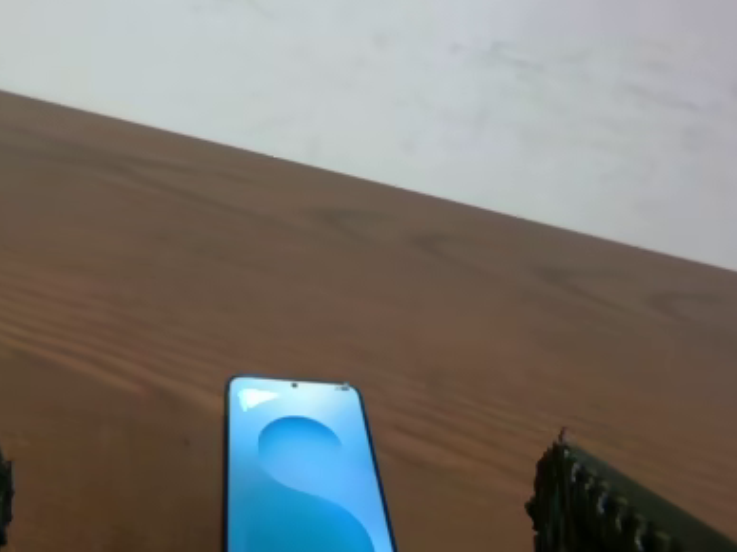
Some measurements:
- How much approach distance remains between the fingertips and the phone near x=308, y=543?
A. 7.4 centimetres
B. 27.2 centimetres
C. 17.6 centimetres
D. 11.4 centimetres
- D
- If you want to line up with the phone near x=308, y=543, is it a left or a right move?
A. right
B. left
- A
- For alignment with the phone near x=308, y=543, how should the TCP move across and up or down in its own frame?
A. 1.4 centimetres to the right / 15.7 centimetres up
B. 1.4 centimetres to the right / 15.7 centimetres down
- B
